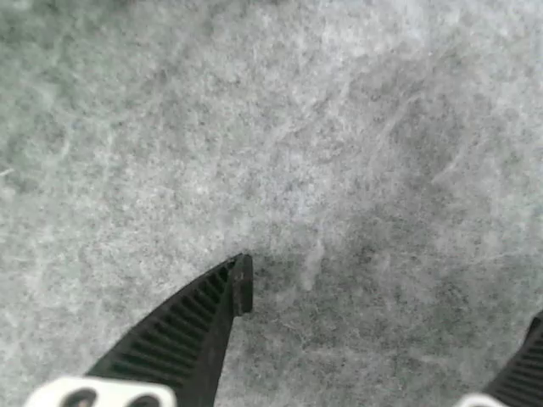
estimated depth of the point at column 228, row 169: 121 millimeters.
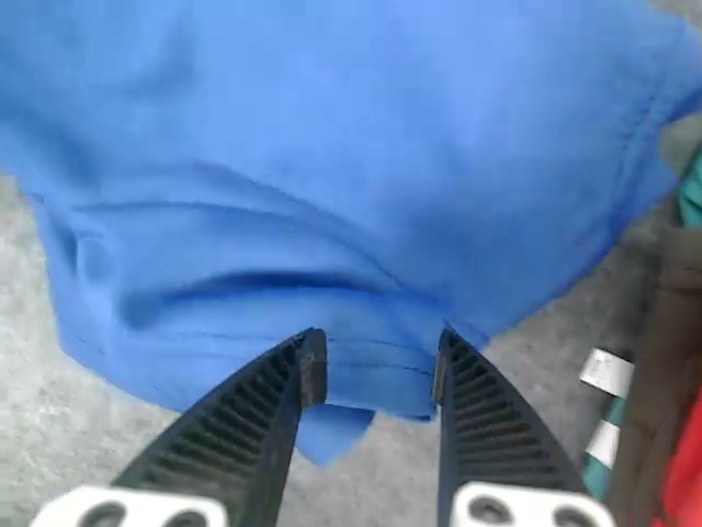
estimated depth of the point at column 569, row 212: 164 millimeters.
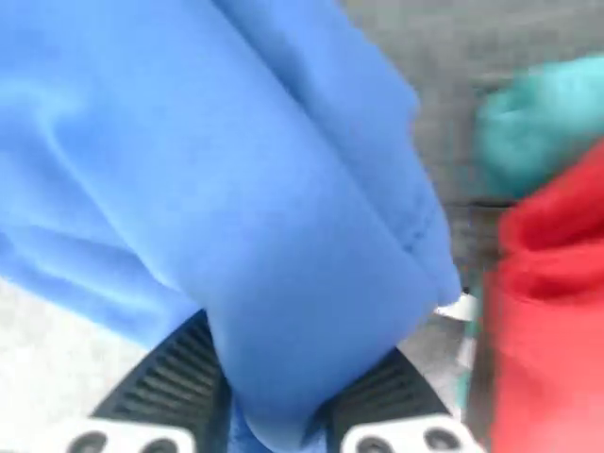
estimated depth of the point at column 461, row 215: 172 millimeters.
